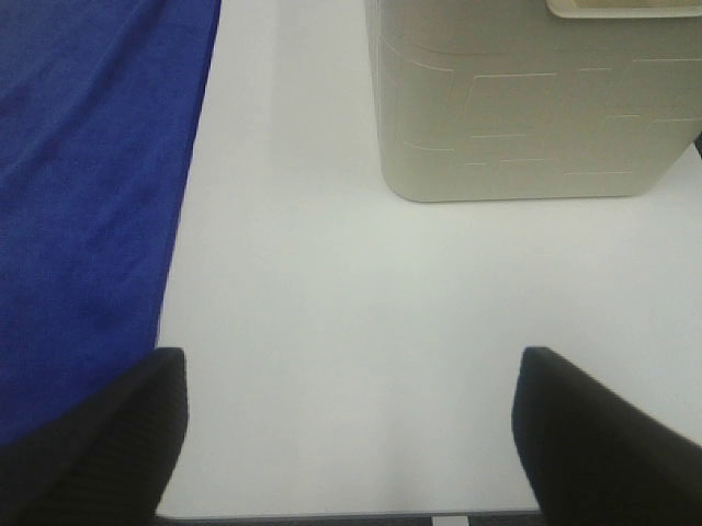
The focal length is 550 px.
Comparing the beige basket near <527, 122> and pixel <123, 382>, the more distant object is the beige basket near <527, 122>.
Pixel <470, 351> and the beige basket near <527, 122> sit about 149 mm from each other.
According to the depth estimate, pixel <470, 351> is 354 mm from the camera.
